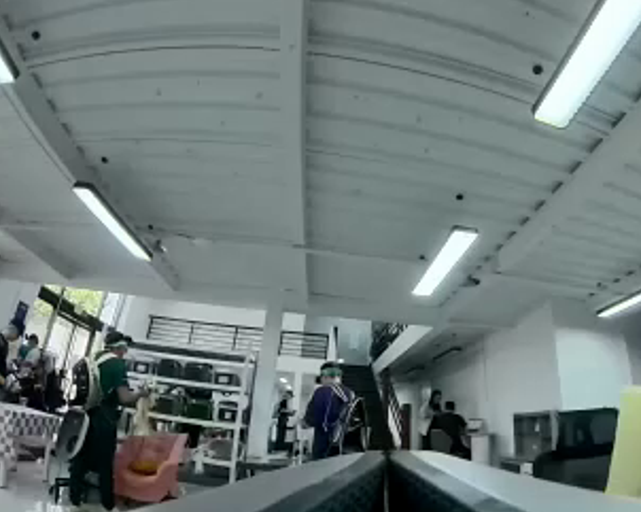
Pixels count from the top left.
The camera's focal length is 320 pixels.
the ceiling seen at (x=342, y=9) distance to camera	136 centimetres.
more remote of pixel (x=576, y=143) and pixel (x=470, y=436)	Pixel (x=470, y=436).
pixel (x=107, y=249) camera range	372 centimetres.
